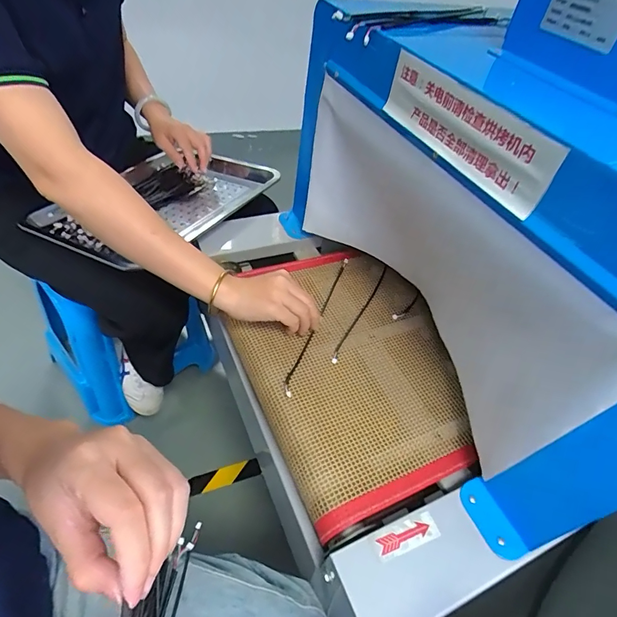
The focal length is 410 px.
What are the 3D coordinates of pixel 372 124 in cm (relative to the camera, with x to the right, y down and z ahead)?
(7.6, -22.0, 48.9)

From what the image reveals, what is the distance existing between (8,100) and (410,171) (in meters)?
0.462

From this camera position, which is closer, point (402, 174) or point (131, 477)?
point (131, 477)

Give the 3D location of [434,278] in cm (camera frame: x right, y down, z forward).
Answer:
(16.2, -3.8, 52.8)

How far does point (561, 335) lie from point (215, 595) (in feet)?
1.366

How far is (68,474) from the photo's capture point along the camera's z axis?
204mm

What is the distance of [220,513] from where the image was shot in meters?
0.971

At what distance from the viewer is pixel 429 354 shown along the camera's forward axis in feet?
1.931

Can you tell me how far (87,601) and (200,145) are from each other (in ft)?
2.400

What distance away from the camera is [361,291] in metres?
0.666

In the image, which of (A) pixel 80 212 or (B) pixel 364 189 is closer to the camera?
(A) pixel 80 212

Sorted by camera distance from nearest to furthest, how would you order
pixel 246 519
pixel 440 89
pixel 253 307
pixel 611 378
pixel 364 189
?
pixel 611 378 < pixel 440 89 < pixel 253 307 < pixel 364 189 < pixel 246 519

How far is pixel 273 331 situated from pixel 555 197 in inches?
14.60

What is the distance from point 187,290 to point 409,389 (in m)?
0.321

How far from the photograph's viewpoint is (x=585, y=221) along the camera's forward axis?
0.933 feet

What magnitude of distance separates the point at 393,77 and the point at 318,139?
0.648ft

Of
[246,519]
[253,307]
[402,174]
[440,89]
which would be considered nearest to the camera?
[440,89]

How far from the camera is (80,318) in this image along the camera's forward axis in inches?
34.40

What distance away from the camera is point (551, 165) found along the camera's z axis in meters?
0.303

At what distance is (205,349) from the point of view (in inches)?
45.50

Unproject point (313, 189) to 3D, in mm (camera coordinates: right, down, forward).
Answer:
(9, -206, 709)

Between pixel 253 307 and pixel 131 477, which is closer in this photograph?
pixel 131 477

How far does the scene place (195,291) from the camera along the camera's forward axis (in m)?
0.530
